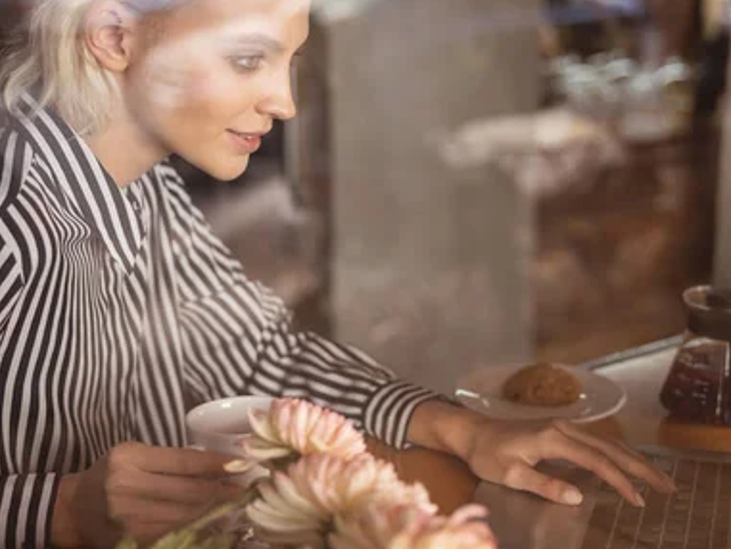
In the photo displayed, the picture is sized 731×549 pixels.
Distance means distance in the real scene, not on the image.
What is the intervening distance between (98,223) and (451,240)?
249 centimetres

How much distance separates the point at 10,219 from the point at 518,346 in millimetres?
2847

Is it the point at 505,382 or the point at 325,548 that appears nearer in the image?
the point at 325,548

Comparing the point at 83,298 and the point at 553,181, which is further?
the point at 553,181

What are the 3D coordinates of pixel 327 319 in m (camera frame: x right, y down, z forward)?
(-0.10, 0.12, 3.21)

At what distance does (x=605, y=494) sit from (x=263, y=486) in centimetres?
43

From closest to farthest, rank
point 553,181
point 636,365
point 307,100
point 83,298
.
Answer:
point 83,298 → point 636,365 → point 307,100 → point 553,181

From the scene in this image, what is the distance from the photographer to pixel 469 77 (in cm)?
355

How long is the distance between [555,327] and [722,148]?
2.58 ft

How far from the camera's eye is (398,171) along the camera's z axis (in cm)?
346

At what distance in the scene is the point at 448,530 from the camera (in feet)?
2.17

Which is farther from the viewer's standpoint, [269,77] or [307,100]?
[307,100]

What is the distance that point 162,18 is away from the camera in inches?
45.1

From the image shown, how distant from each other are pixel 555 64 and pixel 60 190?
2.87 m

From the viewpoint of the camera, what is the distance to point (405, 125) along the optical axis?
3431 millimetres

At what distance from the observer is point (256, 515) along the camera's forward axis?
31.6 inches

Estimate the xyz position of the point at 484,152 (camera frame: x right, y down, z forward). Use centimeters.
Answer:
(37, -38, 365)

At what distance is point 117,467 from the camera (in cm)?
104

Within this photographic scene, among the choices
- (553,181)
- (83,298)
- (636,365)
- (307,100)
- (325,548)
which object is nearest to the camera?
(325,548)

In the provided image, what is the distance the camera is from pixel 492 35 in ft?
11.7

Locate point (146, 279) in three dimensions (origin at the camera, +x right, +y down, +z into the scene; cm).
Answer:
(-24, 1, 132)

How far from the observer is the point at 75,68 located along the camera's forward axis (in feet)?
3.70

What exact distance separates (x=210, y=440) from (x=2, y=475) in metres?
0.22
